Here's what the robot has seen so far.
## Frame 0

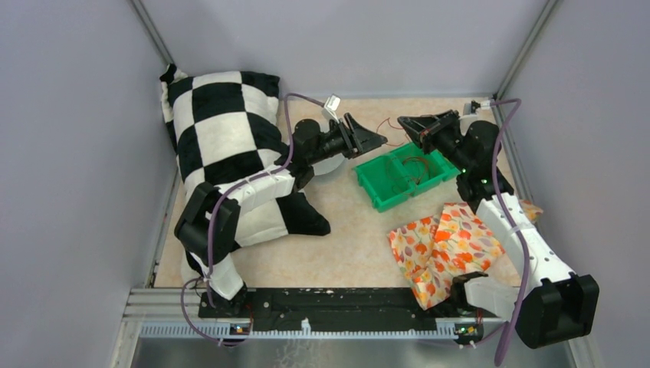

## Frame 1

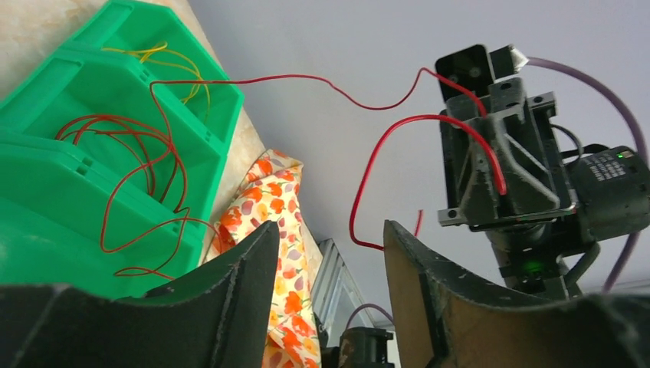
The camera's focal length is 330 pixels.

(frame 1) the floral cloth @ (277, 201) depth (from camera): 22.0 inches
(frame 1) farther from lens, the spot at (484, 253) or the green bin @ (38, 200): the spot at (484, 253)
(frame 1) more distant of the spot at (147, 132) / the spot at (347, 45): the spot at (347, 45)
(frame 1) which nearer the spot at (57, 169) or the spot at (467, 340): the spot at (467, 340)
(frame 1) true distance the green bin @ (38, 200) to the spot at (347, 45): 20.1 inches
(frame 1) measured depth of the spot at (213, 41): 25.3 inches
